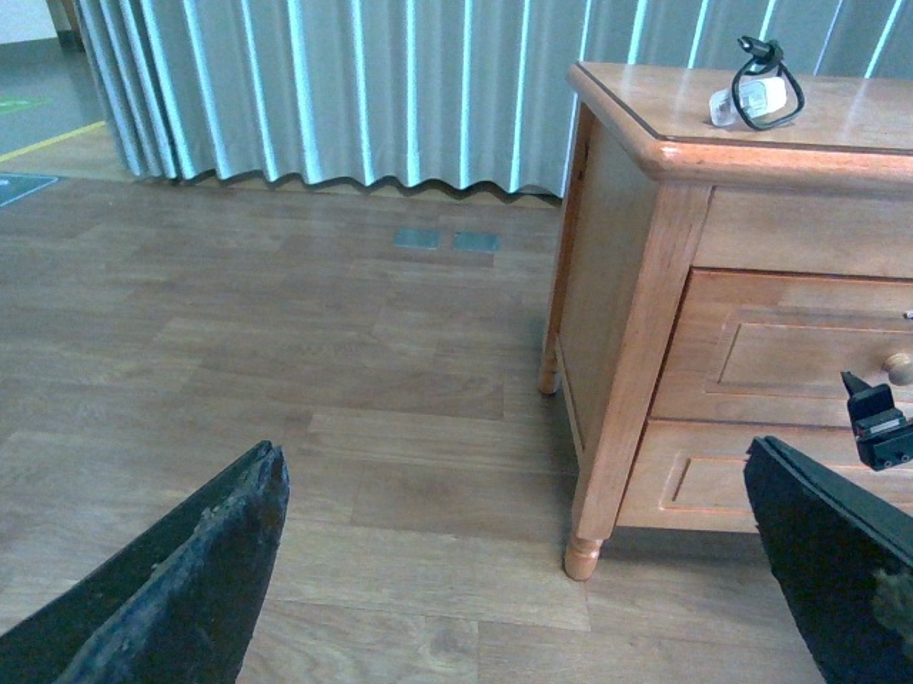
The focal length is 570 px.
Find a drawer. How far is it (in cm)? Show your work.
Pixel: (762, 348)
Opposite edges: (672, 343), (891, 355)
Span in the image = √((891 − 672)² + (355 − 343)²) = 219 px
True span ≈ 18.8 cm
Depth = focal length × true span ÷ span in the image = 570 × 18.8 ÷ 219 = 48.9 cm
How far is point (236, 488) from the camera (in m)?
0.082
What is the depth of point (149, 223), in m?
1.606
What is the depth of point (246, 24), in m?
1.592
